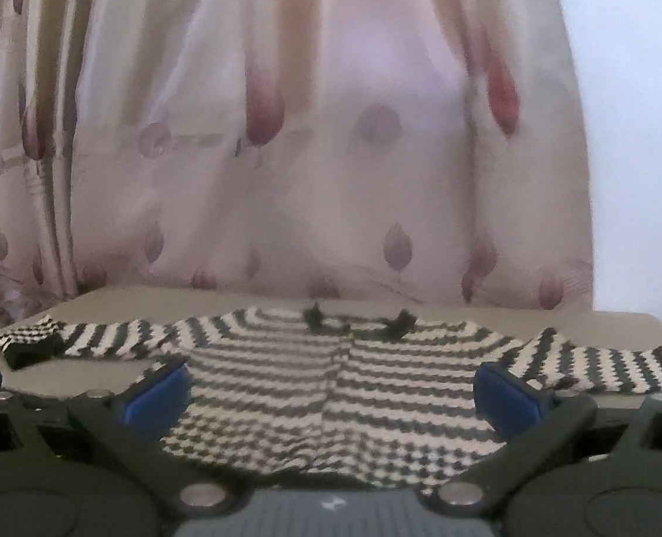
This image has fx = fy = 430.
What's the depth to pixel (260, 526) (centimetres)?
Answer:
Around 5.0cm
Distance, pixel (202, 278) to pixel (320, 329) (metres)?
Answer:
Around 0.347m
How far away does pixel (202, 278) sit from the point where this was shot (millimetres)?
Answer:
Around 913mm
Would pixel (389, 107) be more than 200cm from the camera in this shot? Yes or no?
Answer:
No
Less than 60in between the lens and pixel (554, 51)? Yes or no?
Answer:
Yes
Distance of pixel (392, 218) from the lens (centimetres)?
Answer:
Around 80.5cm
